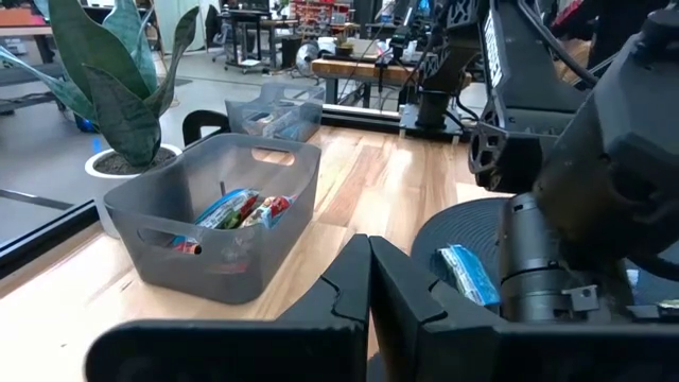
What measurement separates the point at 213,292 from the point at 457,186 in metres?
0.384

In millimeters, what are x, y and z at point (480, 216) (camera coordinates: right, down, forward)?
(176, 29, 438)

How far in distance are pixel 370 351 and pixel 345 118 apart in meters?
0.592

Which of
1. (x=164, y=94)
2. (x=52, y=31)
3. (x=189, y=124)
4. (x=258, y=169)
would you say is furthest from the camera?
(x=189, y=124)

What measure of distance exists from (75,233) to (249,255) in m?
0.237

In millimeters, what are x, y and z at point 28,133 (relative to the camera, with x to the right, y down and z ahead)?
(-2705, -524, 2925)

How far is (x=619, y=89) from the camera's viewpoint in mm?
132

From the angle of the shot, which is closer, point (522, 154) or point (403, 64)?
point (522, 154)

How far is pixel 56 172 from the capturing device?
2320 mm

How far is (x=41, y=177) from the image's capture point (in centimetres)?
224.9

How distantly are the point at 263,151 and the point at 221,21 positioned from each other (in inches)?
188.17

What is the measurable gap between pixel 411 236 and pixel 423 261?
51 millimetres

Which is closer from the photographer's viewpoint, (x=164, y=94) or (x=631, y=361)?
(x=631, y=361)

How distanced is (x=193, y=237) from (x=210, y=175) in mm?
178

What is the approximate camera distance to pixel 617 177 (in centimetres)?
12.3

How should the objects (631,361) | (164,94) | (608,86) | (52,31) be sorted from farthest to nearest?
(164,94) → (52,31) → (608,86) → (631,361)

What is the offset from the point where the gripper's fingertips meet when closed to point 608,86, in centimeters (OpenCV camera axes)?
(9.8, -6.3, 2.8)

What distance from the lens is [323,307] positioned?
2.43 inches

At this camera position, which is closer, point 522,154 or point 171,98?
point 522,154

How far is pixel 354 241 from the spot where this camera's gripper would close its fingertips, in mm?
14

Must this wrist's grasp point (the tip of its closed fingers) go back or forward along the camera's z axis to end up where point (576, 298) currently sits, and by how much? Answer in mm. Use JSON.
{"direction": "forward", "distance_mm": 40}

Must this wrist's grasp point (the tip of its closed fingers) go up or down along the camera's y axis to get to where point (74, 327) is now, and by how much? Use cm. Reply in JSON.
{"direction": "down", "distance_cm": 8.6}

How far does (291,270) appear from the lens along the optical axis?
0.341 metres

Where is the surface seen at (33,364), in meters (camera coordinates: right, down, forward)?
(-0.217, 0.120, 0.239)

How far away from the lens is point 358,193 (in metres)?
0.491

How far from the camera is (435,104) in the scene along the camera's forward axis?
69.8 cm

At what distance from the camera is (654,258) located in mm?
149
